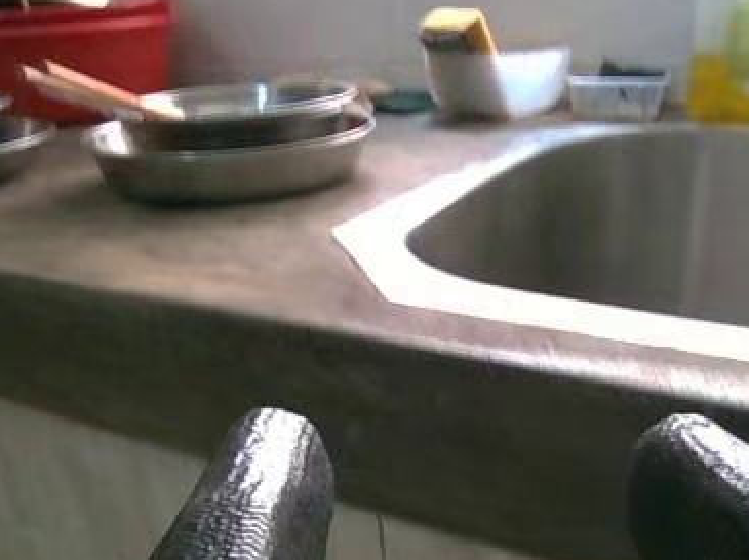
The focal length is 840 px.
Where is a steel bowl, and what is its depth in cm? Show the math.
Location: (273, 169)
Opposite edges: (101, 166), (359, 150)
Size in pixels = √((359 - 101)² + (166 - 150)²) = 258 px
Real size ≈ 15.4 cm
Distance from the camera = focal length · real size / size in pixels = 840 · 15.4 / 258 = 50.1 cm
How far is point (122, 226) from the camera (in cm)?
45.8
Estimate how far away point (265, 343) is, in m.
0.325
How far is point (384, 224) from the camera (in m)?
0.438
